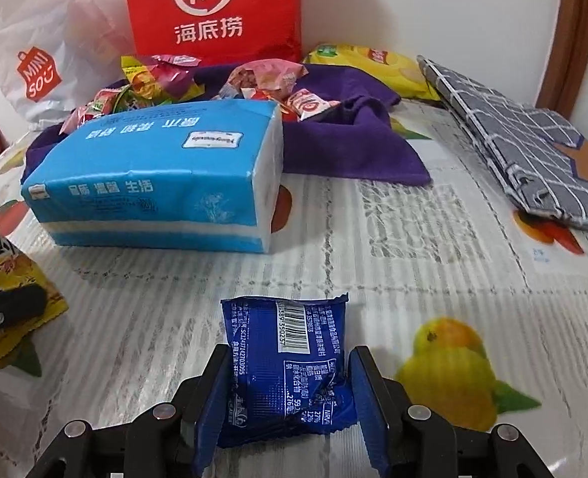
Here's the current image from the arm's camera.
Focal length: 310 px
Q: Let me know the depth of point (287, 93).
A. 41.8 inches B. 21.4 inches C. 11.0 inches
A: C
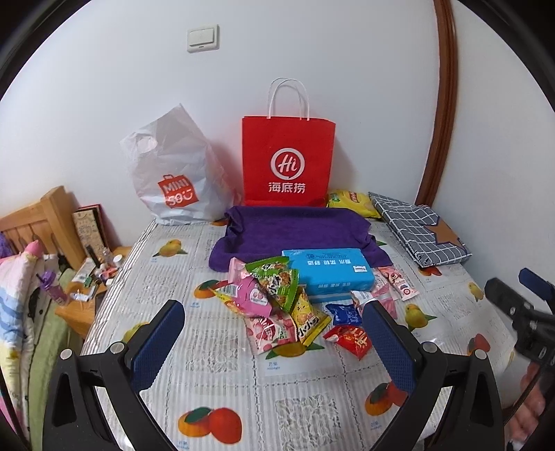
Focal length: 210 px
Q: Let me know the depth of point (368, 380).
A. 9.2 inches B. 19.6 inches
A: A
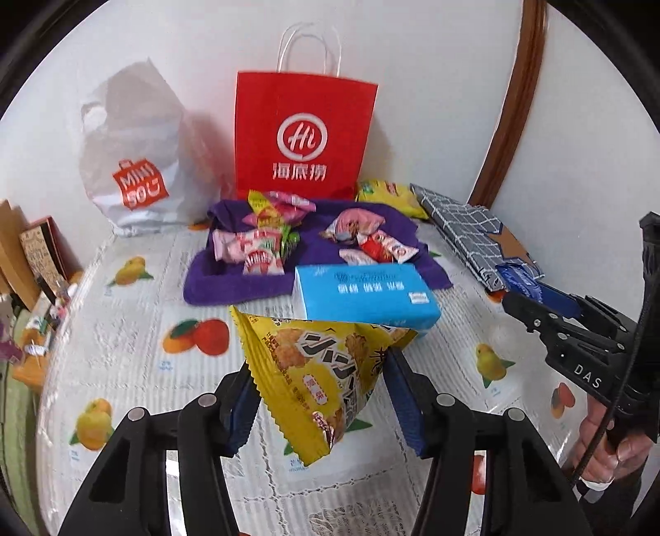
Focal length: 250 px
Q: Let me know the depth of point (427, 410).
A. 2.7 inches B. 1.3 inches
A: A
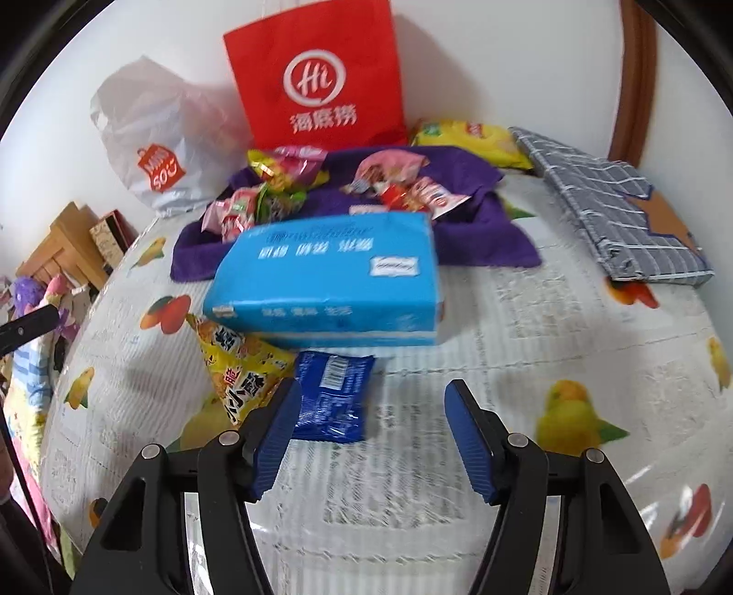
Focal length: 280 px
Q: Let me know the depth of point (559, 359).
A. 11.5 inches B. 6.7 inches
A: B
